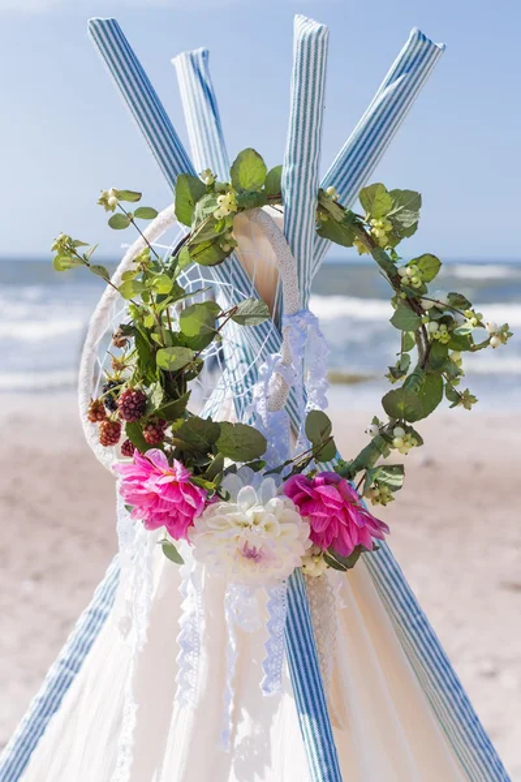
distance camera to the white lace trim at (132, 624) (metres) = 1.41
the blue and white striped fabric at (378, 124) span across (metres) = 0.03
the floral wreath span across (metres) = 0.37
